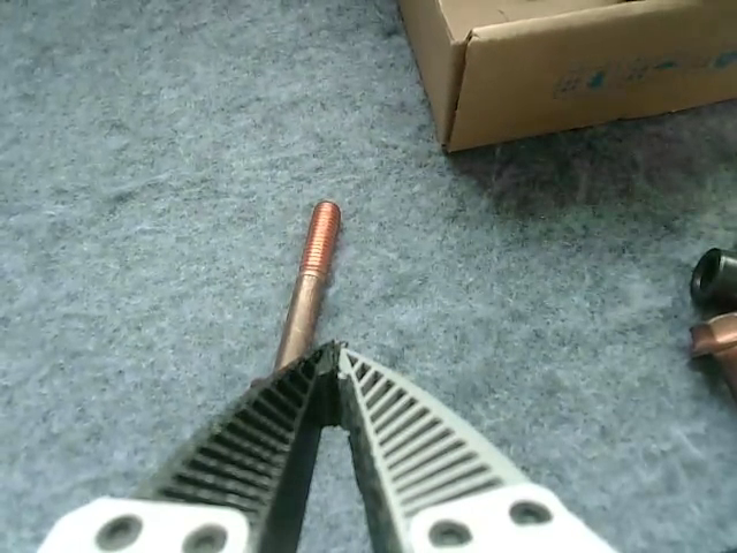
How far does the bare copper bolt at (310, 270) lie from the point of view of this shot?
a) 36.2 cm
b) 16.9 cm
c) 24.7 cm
b
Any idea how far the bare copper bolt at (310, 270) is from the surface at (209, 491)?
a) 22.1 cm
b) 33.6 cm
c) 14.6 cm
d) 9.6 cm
d
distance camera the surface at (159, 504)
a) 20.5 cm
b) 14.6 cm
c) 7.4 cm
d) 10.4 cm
c
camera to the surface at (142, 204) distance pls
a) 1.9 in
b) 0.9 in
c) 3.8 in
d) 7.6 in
d
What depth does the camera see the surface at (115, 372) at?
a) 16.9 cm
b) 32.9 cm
a
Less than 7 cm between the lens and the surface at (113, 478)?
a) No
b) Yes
a
